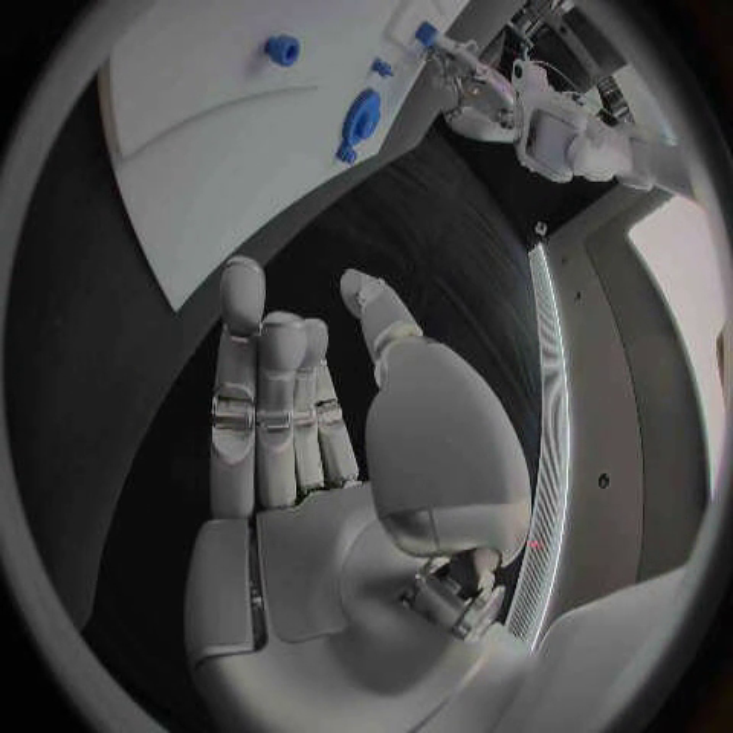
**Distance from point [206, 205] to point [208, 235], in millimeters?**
25 mm

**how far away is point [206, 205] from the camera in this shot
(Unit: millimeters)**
105 mm

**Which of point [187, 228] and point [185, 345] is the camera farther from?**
point [185, 345]

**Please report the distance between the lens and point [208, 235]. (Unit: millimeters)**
125 mm

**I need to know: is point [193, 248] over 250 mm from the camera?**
nope

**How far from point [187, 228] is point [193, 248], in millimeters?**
19 mm

